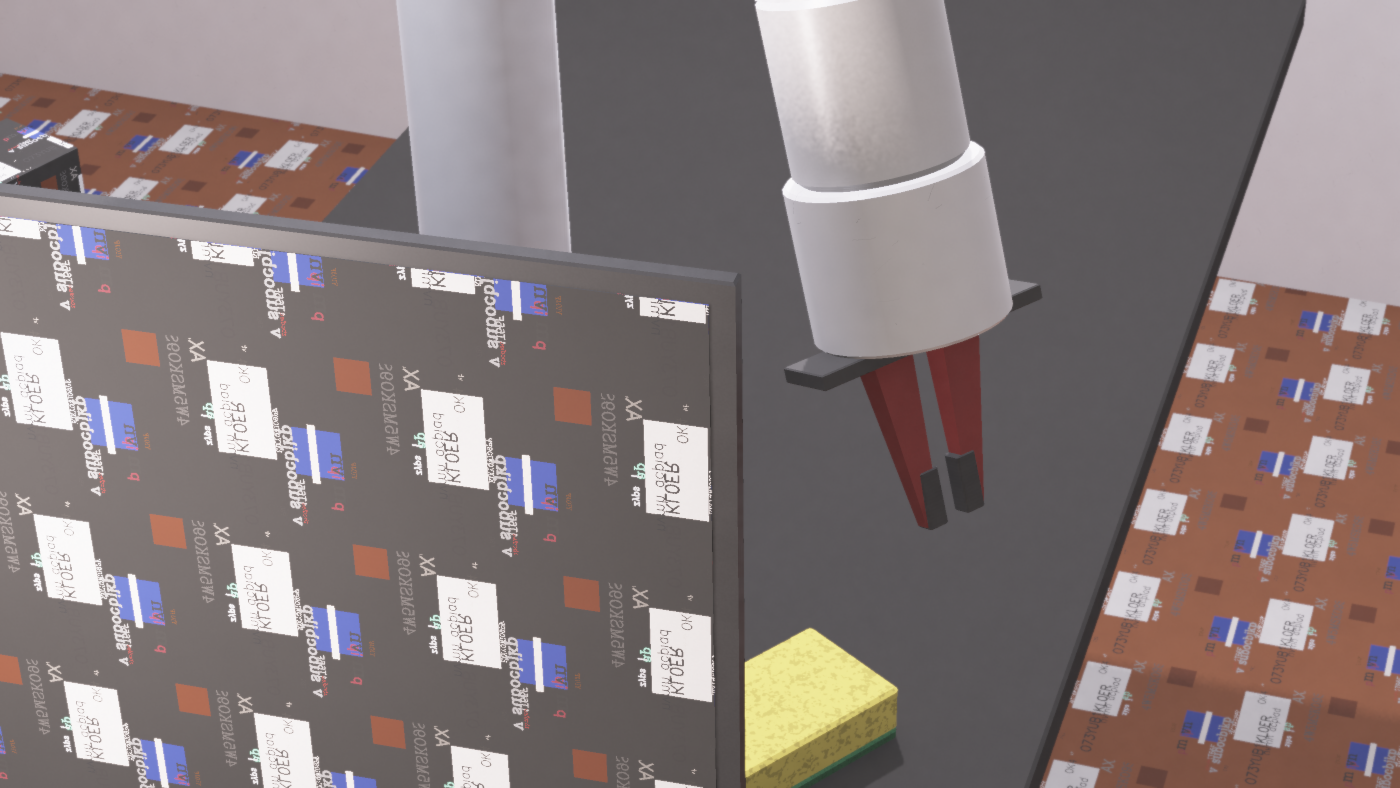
Q: By what amount is the surface at <236, 122> deeper than the surface at <441, 32>, in metres? Number only.
A: 2.98
Q: I want to know how far the sponge at <811, 712> is from the camera. Answer in metres. Number only.
A: 1.40
Q: Please report the distance between the lens and the surface at <1225, 233>. Answer in metres. Number only.
A: 1.89
Q: How far off is the surface at <236, 122> from the sponge at <811, 712>, in metres? Number only.
A: 2.86
